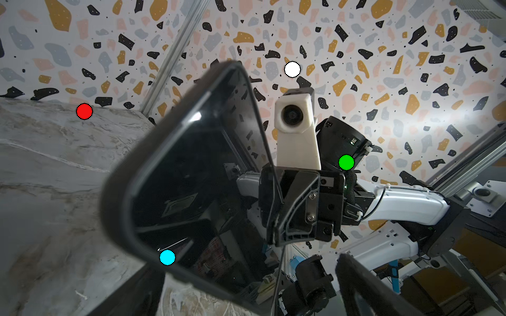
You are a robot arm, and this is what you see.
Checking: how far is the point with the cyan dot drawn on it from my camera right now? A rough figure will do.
Around 6 cm
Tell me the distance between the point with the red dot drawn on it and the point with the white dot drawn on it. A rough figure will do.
Around 67 cm
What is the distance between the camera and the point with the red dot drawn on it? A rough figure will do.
Around 49 cm
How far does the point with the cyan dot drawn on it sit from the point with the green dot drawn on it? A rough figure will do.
Around 25 cm
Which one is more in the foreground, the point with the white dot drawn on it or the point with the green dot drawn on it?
The point with the green dot drawn on it
